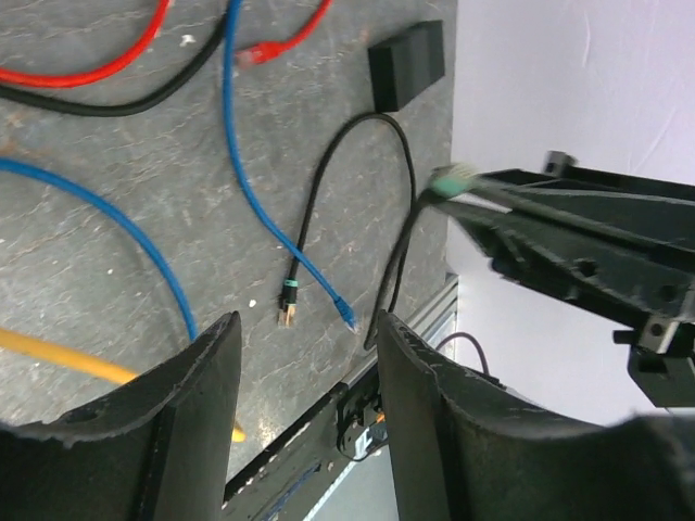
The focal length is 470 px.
(1) Need depth of the surface at [106, 313] from the camera. Round it.
Solution: 28 cm
(2) whats closer to the camera the surface at [134, 355] or the surface at [312, 67]
Solution: The surface at [134, 355]
(3) The surface at [59, 145] is how far from the camera? Round it.
Solution: 24 cm
(4) Tell me the distance between the camera and the surface at [659, 381]. Round it.
Solution: 32 cm
(5) What is the depth value of the surface at [308, 368]? Round it.
Solution: 48 cm
